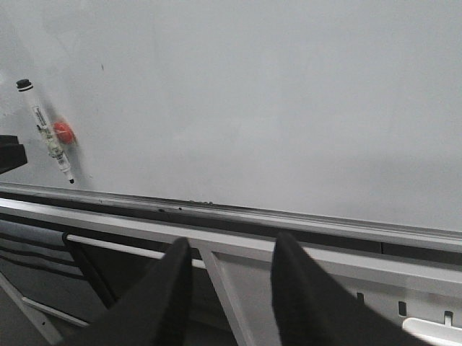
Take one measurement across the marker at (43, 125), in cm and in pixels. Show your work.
Actual span: about 14.9 cm
Endpoints: (21, 80), (71, 183)
Apparent span = sqrt((71 - 21)^2 + (183 - 80)^2) = 114 px
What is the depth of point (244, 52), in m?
0.269
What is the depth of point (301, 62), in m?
0.254
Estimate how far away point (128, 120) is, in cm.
36.9
